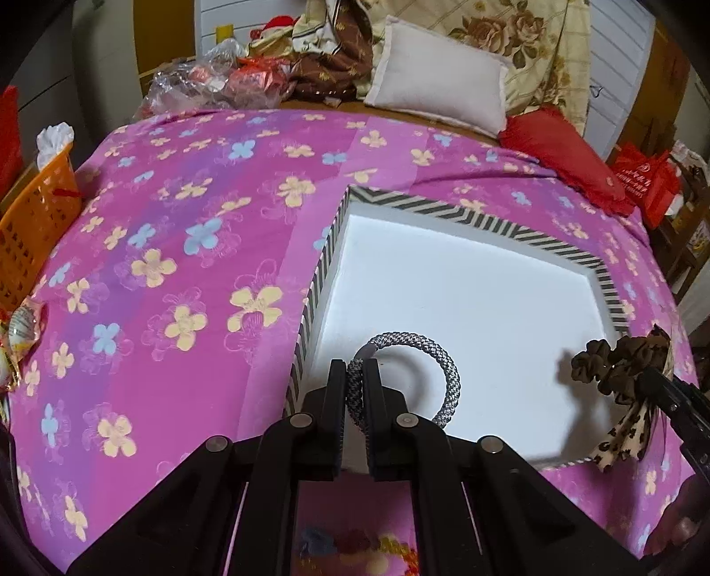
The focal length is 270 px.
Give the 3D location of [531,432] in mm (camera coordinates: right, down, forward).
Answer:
(137, 105, 161)

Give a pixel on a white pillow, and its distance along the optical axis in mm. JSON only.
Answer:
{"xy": [439, 84], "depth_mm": 538}

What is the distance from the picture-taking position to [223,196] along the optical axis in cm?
27.6

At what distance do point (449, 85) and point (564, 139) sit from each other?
0.34 m

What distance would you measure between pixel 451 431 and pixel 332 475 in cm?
12.6

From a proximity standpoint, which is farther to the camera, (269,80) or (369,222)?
(269,80)

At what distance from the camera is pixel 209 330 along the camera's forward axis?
7.35 inches

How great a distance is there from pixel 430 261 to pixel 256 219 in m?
0.17

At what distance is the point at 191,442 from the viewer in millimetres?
140

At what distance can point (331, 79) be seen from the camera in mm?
525

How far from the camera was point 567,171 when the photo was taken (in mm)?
438

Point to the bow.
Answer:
(621, 367)

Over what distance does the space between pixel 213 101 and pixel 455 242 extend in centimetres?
69.4

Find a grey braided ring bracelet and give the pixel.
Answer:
(437, 354)

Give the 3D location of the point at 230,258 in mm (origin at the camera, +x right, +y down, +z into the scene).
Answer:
(-111, -34, 225)

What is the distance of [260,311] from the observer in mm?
201

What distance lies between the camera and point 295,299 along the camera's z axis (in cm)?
21.0

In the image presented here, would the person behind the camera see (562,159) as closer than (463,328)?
No

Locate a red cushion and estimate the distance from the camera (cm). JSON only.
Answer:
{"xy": [564, 150], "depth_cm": 44.6}

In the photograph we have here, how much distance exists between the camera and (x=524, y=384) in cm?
18.4

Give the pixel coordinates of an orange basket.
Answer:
[35,221]

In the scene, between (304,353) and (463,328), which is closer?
(304,353)
